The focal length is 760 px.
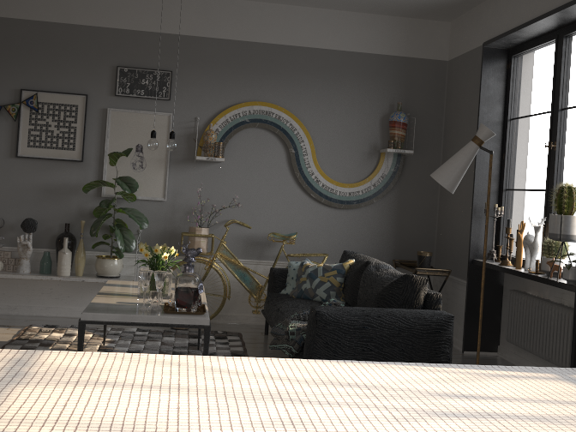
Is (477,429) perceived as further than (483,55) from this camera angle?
No

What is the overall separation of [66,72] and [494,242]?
402cm

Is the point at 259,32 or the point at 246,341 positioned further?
the point at 259,32

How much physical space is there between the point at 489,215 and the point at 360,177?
143 cm

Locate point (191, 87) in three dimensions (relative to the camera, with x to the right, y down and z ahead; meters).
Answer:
(-0.89, -1.18, 6.95)

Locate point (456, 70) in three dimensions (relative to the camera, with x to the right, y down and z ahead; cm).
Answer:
(158, -136, 703)

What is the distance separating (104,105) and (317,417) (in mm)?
5680

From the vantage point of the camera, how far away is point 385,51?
7.18 metres

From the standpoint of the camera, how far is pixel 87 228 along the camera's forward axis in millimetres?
6888

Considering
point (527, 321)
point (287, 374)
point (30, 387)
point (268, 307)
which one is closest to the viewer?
point (30, 387)

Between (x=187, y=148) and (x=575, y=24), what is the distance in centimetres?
349

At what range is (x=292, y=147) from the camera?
23.2 ft

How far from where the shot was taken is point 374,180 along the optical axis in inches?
283

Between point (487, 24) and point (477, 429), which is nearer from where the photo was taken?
point (477, 429)

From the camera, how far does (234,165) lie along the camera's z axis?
7037 mm

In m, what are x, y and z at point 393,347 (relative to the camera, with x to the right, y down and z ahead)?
(0.62, 0.77, 4.47)

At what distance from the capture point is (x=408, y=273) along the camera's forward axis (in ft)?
24.0

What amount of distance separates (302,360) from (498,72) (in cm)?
478

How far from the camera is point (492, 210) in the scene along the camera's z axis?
636cm

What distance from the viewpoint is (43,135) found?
678 centimetres

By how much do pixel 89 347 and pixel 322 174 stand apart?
269cm

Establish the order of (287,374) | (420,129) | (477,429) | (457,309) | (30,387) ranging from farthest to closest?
(420,129) > (457,309) > (287,374) > (30,387) > (477,429)

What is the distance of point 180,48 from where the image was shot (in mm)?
6927
